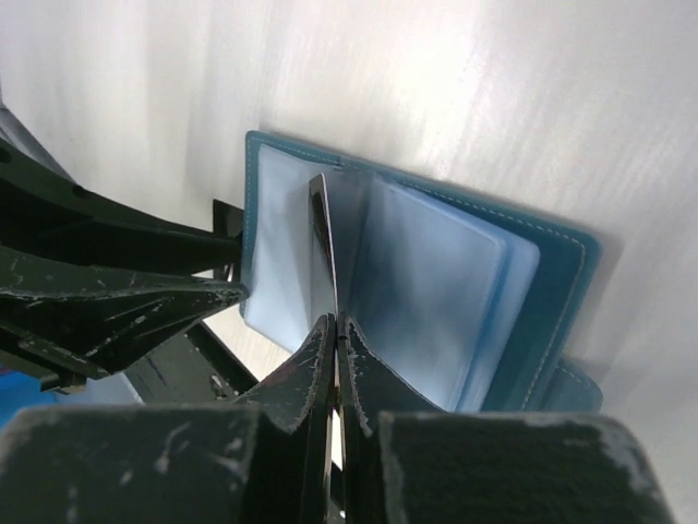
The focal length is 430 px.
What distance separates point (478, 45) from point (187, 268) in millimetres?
176

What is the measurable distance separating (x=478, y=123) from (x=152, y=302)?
0.161 m

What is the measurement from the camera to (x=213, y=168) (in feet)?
0.796

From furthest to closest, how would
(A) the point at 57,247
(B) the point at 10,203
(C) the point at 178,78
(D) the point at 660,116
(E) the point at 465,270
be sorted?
(C) the point at 178,78, (A) the point at 57,247, (B) the point at 10,203, (E) the point at 465,270, (D) the point at 660,116

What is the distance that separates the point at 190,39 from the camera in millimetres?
233

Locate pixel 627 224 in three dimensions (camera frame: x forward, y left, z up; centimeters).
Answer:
(11.4, -7.5, 1.1)

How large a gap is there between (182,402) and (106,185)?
191 mm

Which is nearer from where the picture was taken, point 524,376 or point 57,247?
point 524,376

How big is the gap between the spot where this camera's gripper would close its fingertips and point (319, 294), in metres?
0.029

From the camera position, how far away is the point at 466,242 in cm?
13.3

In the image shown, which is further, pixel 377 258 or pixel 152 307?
pixel 152 307

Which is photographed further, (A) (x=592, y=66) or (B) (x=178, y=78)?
(B) (x=178, y=78)

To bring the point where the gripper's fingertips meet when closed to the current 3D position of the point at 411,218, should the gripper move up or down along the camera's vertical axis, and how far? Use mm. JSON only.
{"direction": "up", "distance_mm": 36}

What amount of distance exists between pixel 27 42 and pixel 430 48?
0.464 metres

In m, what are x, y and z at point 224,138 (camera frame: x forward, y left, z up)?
(0.230, 0.067, 0.069)

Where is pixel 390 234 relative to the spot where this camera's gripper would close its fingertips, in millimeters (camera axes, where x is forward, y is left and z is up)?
(4, -19, 31)

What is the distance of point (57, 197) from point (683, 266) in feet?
0.757

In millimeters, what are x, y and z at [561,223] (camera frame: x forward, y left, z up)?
(125, -63, 13)

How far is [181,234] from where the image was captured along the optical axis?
0.213 meters

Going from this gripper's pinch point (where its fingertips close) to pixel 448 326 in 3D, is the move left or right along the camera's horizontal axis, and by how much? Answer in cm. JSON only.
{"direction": "right", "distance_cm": 3.7}

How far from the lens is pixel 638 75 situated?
0.349 feet

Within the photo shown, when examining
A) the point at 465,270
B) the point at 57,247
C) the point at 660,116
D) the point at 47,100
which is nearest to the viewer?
the point at 660,116

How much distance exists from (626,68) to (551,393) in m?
0.096

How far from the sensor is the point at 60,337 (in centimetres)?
18.8

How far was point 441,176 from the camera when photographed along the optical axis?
148mm

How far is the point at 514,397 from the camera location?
0.142m

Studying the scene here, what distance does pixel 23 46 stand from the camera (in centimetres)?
42.7
